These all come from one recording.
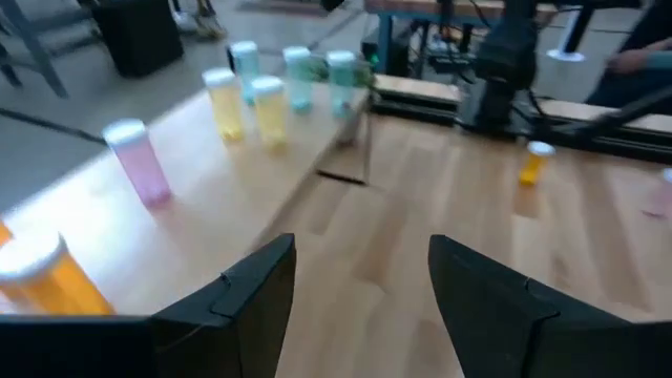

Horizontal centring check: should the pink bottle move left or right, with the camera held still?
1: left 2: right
2
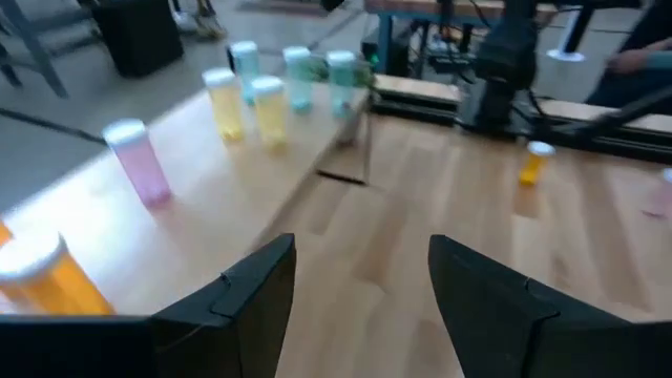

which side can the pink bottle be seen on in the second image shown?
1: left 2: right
1
